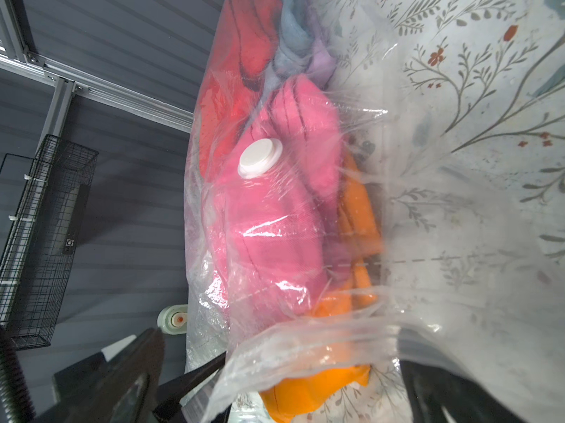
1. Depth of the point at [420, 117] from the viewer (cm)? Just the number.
21
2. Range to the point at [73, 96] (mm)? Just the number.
648
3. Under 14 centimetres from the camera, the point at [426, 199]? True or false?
False.
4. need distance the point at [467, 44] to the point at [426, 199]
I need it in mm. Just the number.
123
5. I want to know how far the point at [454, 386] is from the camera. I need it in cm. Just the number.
6
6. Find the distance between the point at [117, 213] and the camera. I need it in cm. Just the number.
64
